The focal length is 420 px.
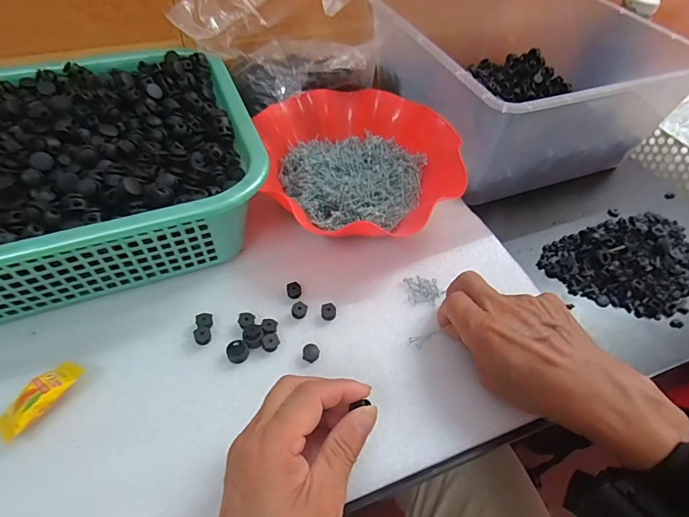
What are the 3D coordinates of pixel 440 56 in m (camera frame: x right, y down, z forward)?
(0.095, -0.199, 0.409)

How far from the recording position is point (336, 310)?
371mm

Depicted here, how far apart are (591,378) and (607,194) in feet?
1.07

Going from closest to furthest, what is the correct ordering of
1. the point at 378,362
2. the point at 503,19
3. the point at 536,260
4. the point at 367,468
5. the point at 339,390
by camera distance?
1. the point at 339,390
2. the point at 367,468
3. the point at 378,362
4. the point at 536,260
5. the point at 503,19

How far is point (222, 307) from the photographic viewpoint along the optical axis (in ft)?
1.20

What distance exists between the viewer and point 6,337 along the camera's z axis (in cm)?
33.8

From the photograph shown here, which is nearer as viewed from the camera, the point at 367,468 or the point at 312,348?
the point at 367,468

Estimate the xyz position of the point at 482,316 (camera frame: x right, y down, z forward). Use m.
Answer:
(0.101, 0.042, 0.303)

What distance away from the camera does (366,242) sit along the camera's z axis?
1.368 feet

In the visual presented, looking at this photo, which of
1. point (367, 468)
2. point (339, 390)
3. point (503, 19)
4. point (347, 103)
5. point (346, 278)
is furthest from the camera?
point (503, 19)

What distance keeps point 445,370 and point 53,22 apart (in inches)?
20.21

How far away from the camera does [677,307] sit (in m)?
0.40

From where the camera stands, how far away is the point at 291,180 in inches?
17.66

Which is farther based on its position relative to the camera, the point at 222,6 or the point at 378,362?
the point at 222,6

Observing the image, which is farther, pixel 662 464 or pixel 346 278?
pixel 346 278

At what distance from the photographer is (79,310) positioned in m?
0.36

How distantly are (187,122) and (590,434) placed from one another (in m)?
0.42

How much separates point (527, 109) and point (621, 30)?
29.7cm

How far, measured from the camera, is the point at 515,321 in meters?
0.30

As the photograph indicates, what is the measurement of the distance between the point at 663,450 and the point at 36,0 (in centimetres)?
64.3

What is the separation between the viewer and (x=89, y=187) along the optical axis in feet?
1.09

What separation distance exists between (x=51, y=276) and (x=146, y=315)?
77mm

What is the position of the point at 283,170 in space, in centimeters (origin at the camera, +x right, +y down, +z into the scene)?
(-6.7, -9.7, 46.0)
